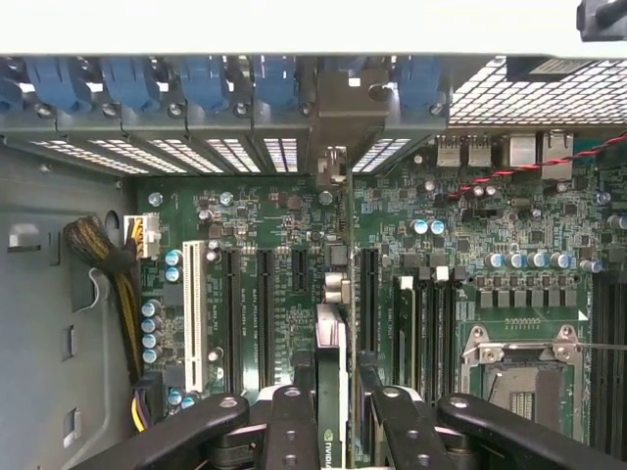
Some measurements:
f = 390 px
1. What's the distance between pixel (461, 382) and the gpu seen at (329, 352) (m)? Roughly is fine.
0.14 m.
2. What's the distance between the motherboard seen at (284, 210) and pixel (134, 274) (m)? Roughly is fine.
0.09 m.
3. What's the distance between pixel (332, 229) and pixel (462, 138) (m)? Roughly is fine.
0.09 m.
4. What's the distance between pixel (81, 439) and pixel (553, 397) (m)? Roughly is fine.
0.26 m.
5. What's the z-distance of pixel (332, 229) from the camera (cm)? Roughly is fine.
23 cm.
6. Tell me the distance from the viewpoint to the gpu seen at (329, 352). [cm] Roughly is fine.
14 cm.
